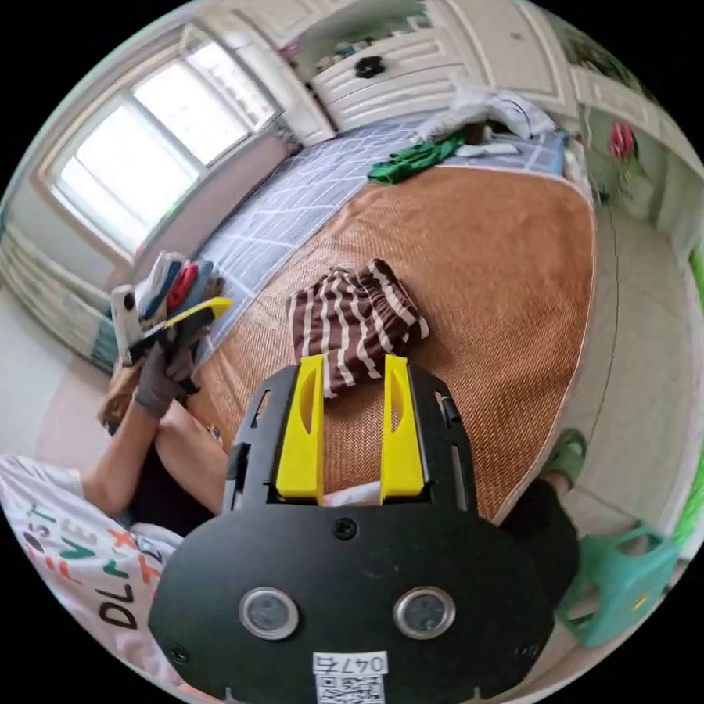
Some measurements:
How far is the spot at <261, 377> from me, looking through this camera in cm? 44.8 centimetres
In terms of distance to the camera, which is greater: the spot at <538, 411> or the spot at <436, 348>? the spot at <436, 348>
In terms of distance to the camera, which is greater: the spot at <540, 393> or the spot at <348, 264>? the spot at <348, 264>
Quick one: depth of the spot at <395, 224> in cm? 47.7 centimetres
Not the pixel distance, the real one: how far is the spot at <430, 237> from the spot at <348, 264> in cm? 18.8 centimetres
For this image, determine the depth of the spot at <430, 237>. I need it in cm. 40.4 centimetres
